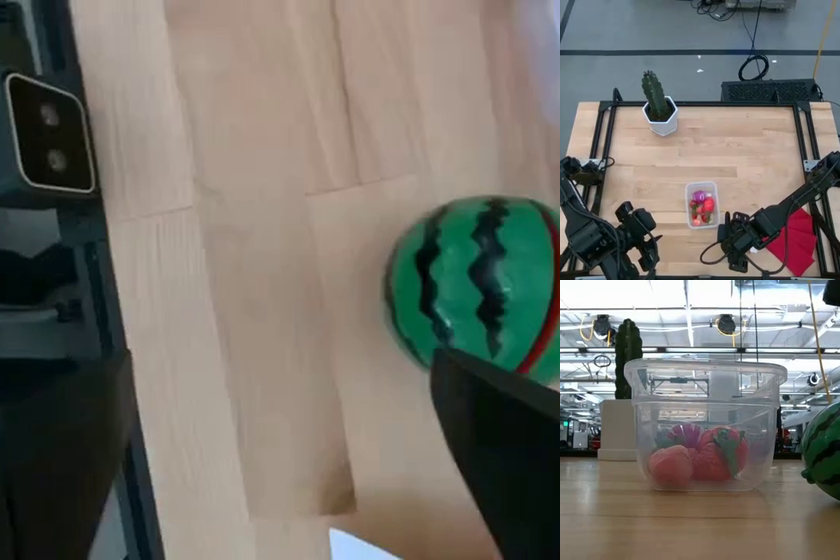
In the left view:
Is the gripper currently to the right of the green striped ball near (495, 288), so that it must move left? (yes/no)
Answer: No.
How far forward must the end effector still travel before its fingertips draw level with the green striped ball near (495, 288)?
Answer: 2.6 centimetres in the pointing direction.
